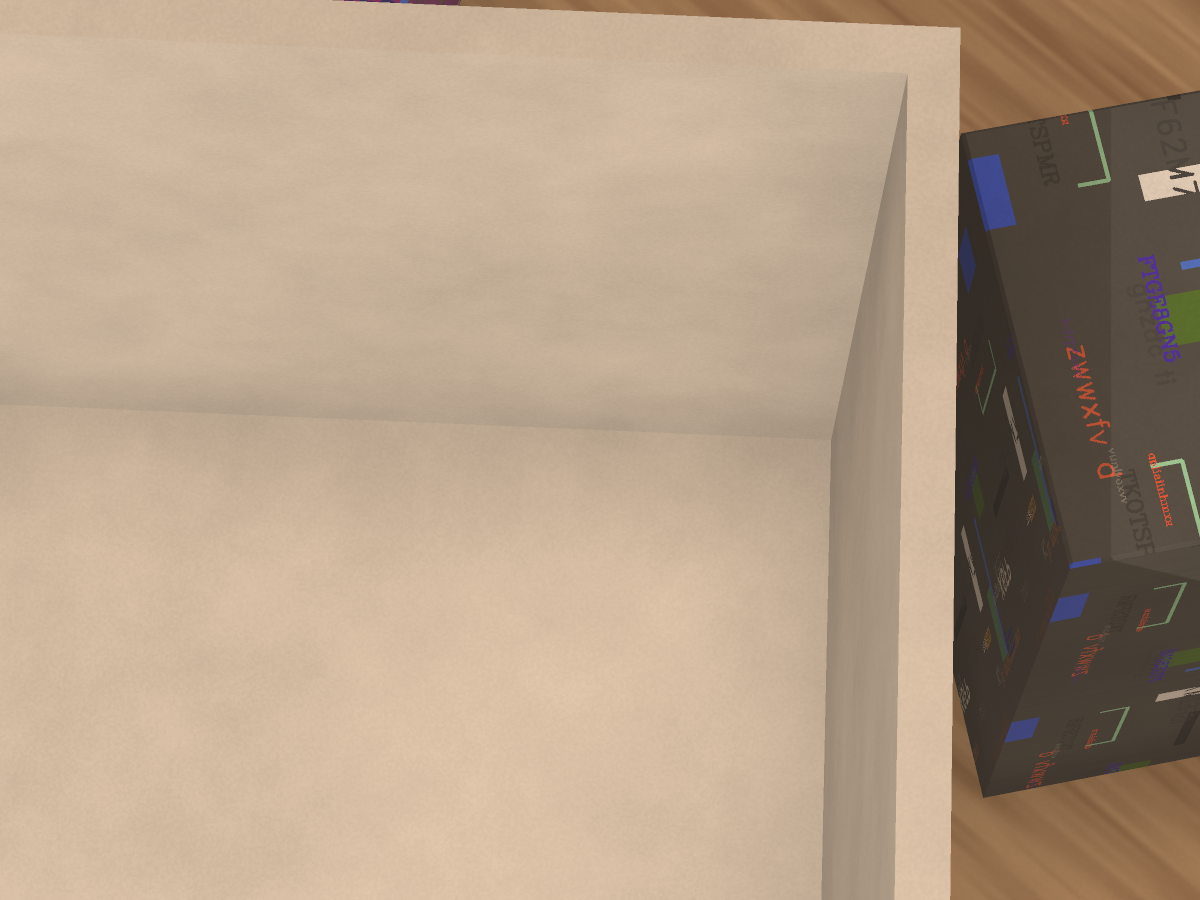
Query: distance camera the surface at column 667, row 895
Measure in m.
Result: 1.105 m
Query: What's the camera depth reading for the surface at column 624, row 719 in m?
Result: 1.119 m
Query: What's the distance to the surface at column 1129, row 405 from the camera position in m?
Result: 0.965 m
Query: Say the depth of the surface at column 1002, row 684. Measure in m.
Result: 1.060 m
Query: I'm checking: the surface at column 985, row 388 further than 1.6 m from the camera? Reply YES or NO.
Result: NO
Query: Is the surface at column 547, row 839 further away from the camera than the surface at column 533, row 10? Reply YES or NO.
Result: YES
